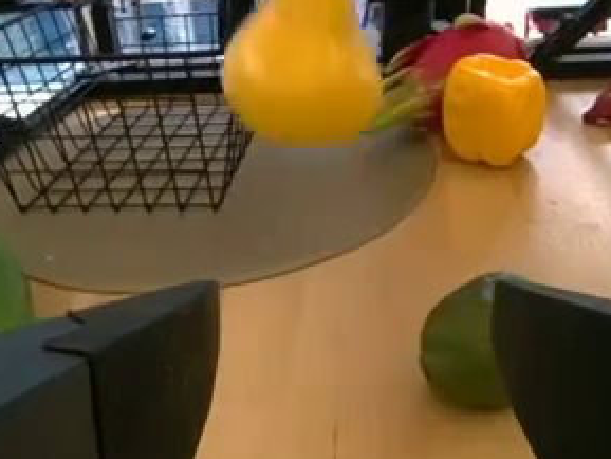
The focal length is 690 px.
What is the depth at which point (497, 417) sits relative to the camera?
0.315 m

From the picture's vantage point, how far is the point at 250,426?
0.319m

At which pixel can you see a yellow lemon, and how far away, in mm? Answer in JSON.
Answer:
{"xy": [297, 56], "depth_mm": 310}

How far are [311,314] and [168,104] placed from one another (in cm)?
46.2

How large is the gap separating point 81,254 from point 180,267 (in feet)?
0.261

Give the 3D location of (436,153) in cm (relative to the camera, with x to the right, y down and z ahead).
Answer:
(11.4, -6.7, 59.7)

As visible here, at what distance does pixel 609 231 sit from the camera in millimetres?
460

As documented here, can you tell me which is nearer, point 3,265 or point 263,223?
point 3,265

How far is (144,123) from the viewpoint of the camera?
73.0 centimetres

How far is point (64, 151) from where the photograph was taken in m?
0.666

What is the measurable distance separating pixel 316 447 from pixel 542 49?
585mm

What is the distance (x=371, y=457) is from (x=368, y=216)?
227 mm

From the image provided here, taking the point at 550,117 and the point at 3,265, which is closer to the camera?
the point at 3,265

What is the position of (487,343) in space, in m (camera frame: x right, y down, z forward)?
(0.081, 0.051, 0.310)

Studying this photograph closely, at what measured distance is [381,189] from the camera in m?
0.542

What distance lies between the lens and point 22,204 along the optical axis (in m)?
0.568

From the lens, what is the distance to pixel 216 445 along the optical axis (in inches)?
12.16

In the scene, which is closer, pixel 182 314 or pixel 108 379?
pixel 108 379
